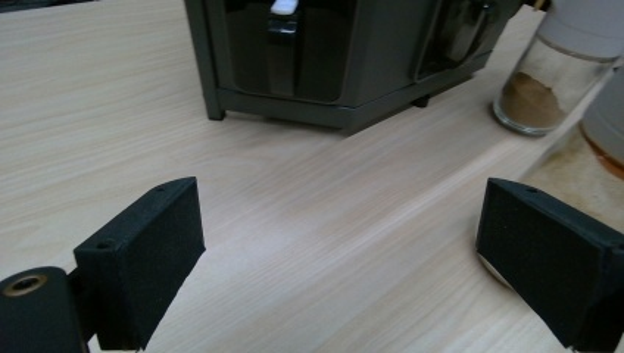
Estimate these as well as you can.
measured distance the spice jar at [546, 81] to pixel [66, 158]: 35.0 cm
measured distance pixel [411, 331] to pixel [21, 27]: 46.8 cm
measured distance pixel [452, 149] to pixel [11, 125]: 33.7 cm
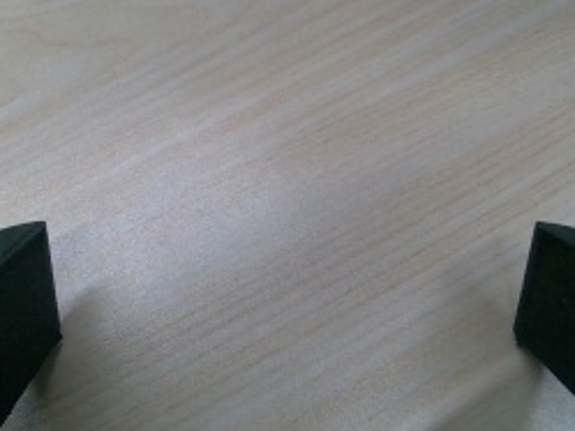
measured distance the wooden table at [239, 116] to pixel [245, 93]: 1.0 cm
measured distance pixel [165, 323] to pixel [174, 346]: 0.7 cm
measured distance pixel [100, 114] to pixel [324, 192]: 7.6 cm
